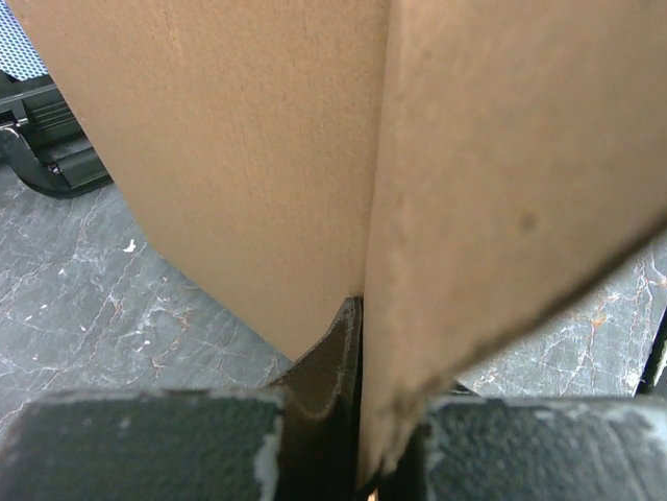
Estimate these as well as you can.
1. What's the depth to the surface at (225, 443) in meters? Tell me briefly.
It's 0.031 m away.
2. From where the camera stands, is the surface at (641, 384) or the surface at (59, 126) closer? Tell me briefly.
the surface at (641, 384)
3. Please report the distance between the lens and the surface at (96, 200). In meters, please. Tell me briefly.
Approximately 0.356 m.
4. What's the depth to the surface at (211, 278) in meters? Tell me briefly.
Maybe 0.269 m.
5. Please give distance of the surface at (641, 384) from the surface at (640, 471). In meters, please. Tell me briefly.
Somewhere around 0.340 m.
6. So how far is the surface at (225, 443) from the surface at (96, 200) in meters? Tell me briefly.
It comes to 0.370 m.
